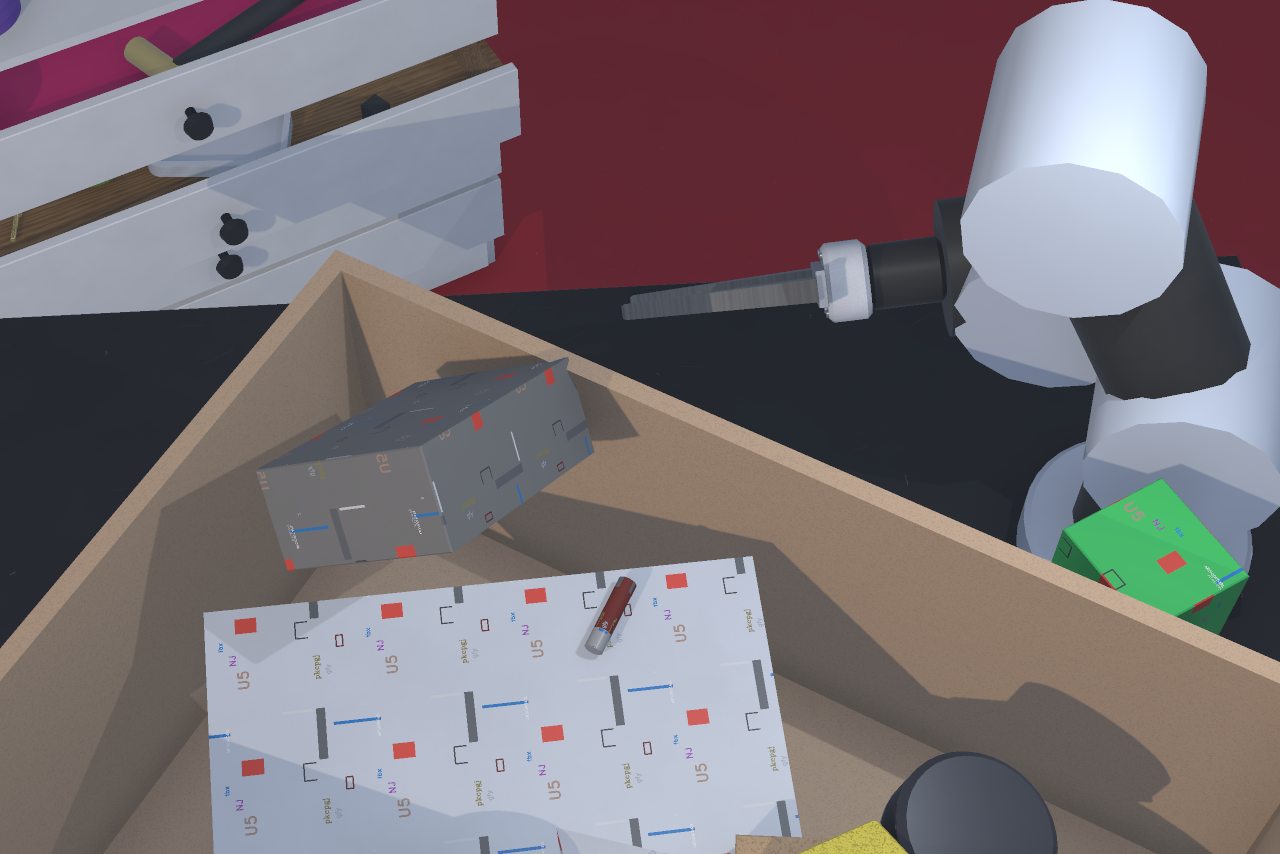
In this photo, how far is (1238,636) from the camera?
1192 millimetres

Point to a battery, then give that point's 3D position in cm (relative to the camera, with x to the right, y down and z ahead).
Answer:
(610,615), at (-1.6, 10.0, 101.0)

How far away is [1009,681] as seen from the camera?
3.424ft

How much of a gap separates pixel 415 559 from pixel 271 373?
213mm

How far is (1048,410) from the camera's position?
1.293 m

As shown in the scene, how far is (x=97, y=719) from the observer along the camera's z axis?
1.021m

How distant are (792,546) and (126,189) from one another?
1.073m

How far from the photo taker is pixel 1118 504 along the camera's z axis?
1016 mm

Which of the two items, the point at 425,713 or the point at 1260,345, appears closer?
the point at 425,713

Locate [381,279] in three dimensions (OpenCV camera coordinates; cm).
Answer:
(-14.5, -8.3, 106.6)

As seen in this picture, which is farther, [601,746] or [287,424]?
[287,424]

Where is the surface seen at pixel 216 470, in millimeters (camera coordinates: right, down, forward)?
(-230, 24, 1030)

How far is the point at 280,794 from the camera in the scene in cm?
96.6

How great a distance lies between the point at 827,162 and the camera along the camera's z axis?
7.796ft

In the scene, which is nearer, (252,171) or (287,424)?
(287,424)

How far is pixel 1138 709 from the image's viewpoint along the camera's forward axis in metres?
1.002

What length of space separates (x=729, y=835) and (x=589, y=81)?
1.624 meters

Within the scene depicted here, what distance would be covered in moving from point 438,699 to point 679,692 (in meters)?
0.127
